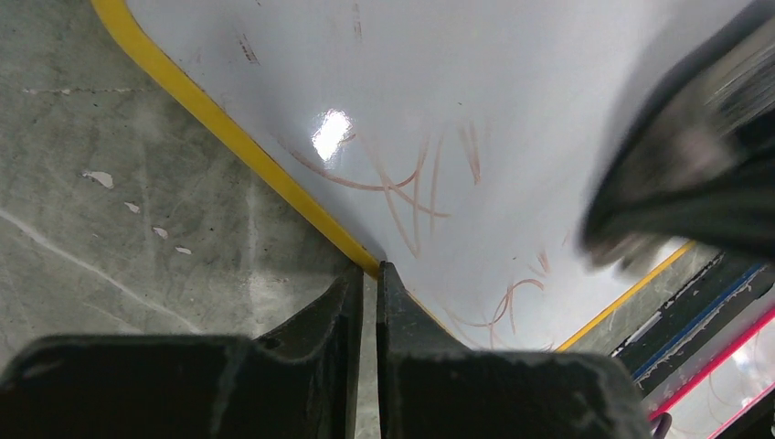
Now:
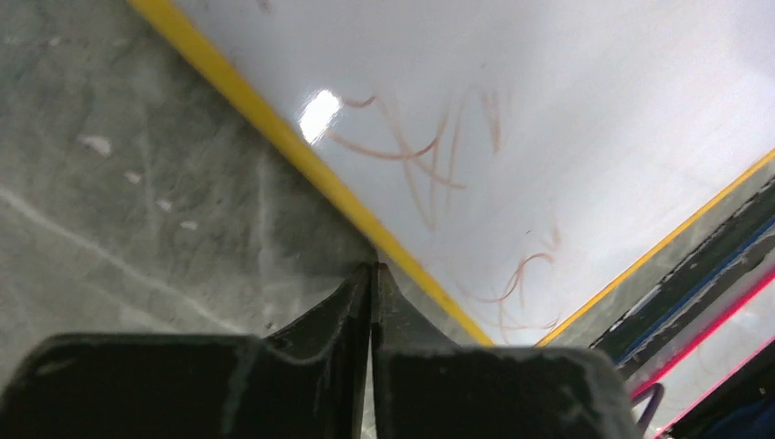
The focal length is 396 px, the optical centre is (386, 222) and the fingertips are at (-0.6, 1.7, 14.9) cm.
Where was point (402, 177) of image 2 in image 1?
[385, 206]
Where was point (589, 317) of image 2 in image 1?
[586, 343]
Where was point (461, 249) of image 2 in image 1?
[447, 276]
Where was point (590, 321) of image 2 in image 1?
[588, 347]
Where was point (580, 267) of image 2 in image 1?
[572, 293]
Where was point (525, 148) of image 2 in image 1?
[505, 179]
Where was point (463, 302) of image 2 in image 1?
[452, 326]
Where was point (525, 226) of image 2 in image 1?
[511, 252]
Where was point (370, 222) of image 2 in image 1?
[356, 248]
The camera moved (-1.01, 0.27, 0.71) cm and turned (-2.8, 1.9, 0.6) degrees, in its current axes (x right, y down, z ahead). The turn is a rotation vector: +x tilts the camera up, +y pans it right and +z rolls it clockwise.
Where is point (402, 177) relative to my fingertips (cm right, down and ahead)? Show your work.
In image 1: (385, 206)
Lens distortion: small
Corrected for the turn = (385, 206) rotated by (2.8, -1.9, -0.6) degrees = (372, 187)
Parallax in x = 372 - 402 = -30 px
Pixels from centre = 372 - 386 = -14 px
Depth = (focal length * move right - pixels from centre * move ahead) / parallax = (396 * (-1.01) - (-14) * 0.71) / (-30) = (-399.96 - (-9.94)) / (-30) = -390.02 / (-30) = 13.0 cm
Right of the camera = (x - centre x) * depth / focal length = (402 - 386) * 13.0 / 396 = 0.5 cm
Down from the camera = (y - centre y) * depth / focal length = (177 - 222) * 13.0 / 396 = -1.5 cm
Offset = (right, down, depth) - fingertips = (0.5, -1.5, 13.0) - (-0.6, 1.7, 14.9) = (1.1, -3.2, -1.9) cm
Is that point where the fingertips would close? no
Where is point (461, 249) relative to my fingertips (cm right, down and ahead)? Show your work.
In image 1: (447, 276)
Lens distortion: small
Corrected for the turn = (447, 276) rotated by (2.8, -1.9, -0.6) degrees = (434, 256)
Parallax in x = 434 - 461 = -27 px
Pixels from centre = 434 - 386 = 48 px
Depth = (focal length * move right - pixels from centre * move ahead) / parallax = (396 * (-1.01) - 48 * 0.71) / (-27) = (-399.96 - 34.08) / (-27) = -434.04 / (-27) = 16.1 cm
Right of the camera = (x - centre x) * depth / focal length = (461 - 386) * 16.1 / 396 = 3.0 cm
Down from the camera = (y - centre y) * depth / focal length = (249 - 222) * 16.1 / 396 = 1.1 cm
Offset = (right, down, depth) - fingertips = (3.0, 1.1, 16.1) - (-0.6, 1.7, 14.9) = (3.6, -0.6, 1.2) cm
Is that point where the fingertips would close? maybe
